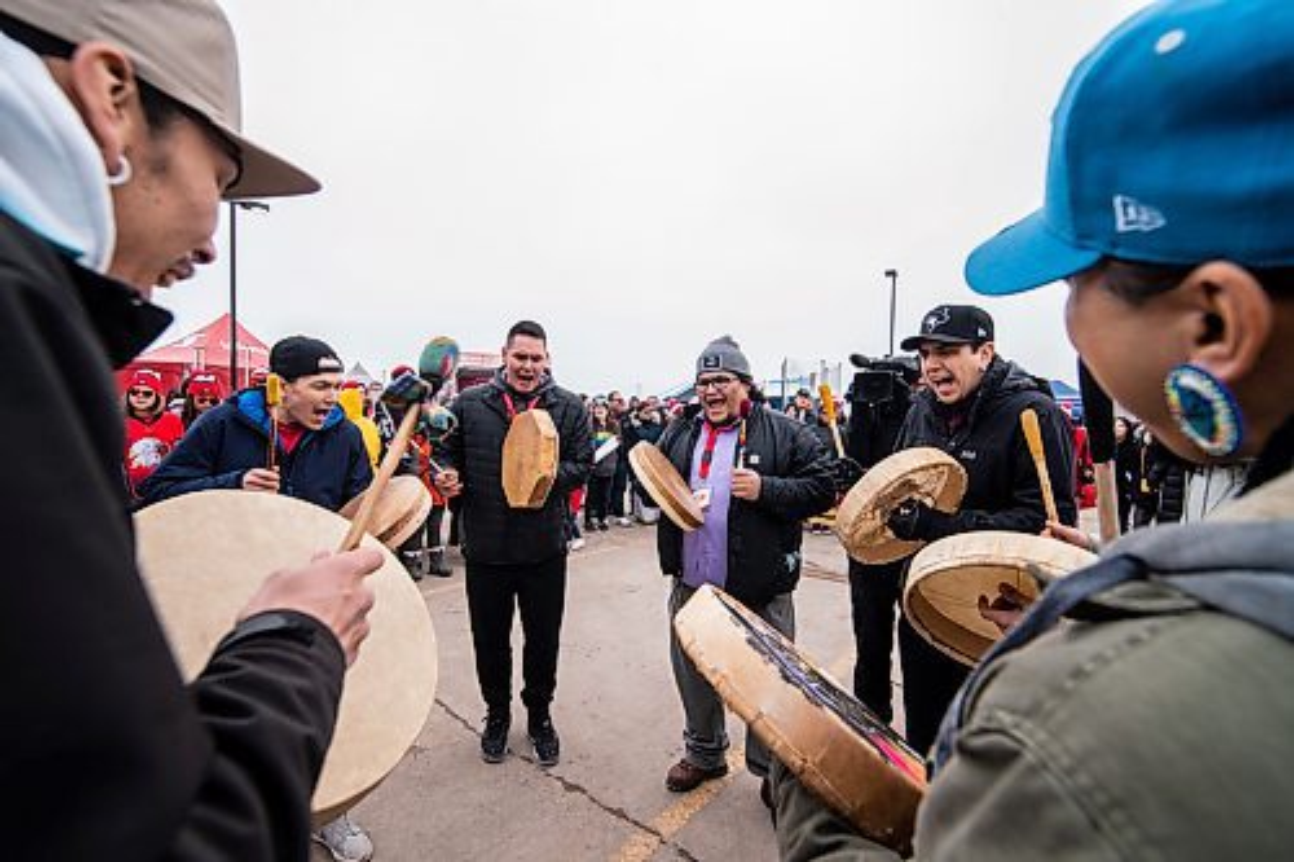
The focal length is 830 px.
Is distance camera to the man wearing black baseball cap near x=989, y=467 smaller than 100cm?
no

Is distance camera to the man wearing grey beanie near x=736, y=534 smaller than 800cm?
yes

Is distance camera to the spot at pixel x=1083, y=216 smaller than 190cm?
yes

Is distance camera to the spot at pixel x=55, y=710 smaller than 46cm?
no

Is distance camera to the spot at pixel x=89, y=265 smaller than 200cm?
yes

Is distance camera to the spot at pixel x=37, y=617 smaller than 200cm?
yes

